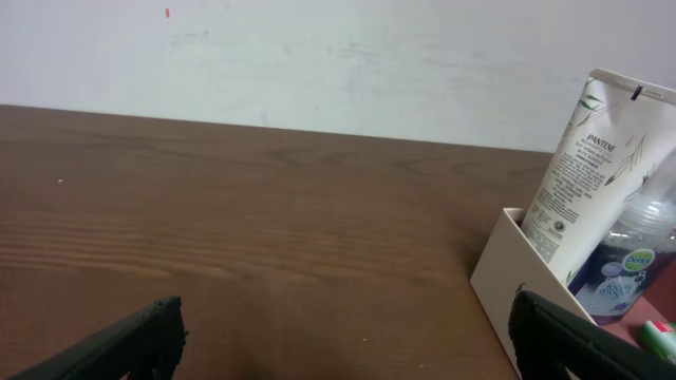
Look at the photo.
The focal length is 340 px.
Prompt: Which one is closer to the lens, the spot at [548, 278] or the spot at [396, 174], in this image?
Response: the spot at [548, 278]

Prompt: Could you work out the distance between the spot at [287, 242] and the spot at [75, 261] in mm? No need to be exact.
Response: 191 millimeters

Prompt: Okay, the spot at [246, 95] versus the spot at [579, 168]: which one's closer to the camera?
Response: the spot at [579, 168]

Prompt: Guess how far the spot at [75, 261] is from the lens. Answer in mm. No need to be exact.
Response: 304 millimeters

